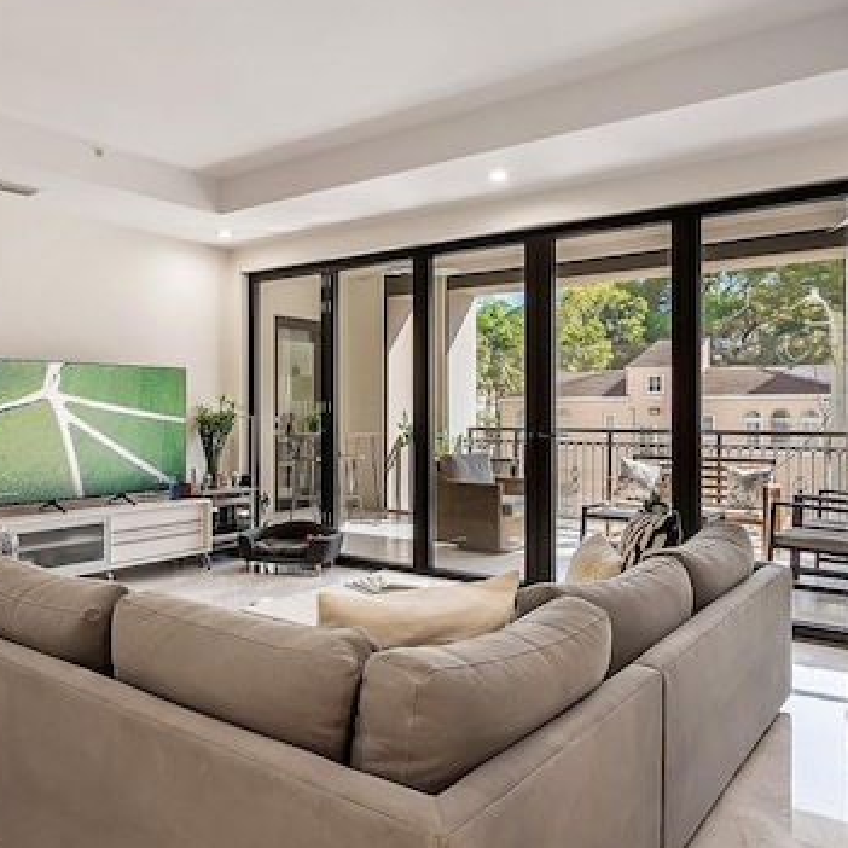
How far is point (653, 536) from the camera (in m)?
3.193
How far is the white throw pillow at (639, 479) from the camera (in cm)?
514.1
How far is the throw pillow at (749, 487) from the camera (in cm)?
475.4
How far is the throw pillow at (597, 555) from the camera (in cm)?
293.4
